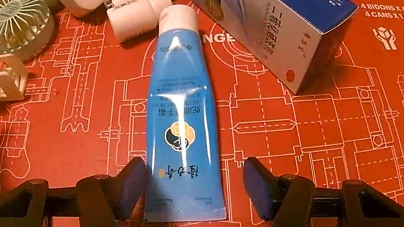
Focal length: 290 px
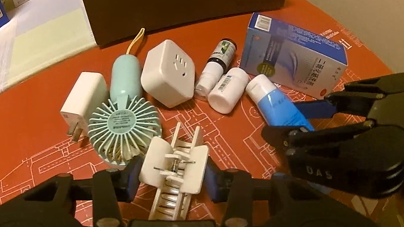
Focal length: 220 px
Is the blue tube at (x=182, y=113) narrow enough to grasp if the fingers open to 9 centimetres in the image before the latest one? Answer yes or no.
yes
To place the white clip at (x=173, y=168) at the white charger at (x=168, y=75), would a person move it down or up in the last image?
up
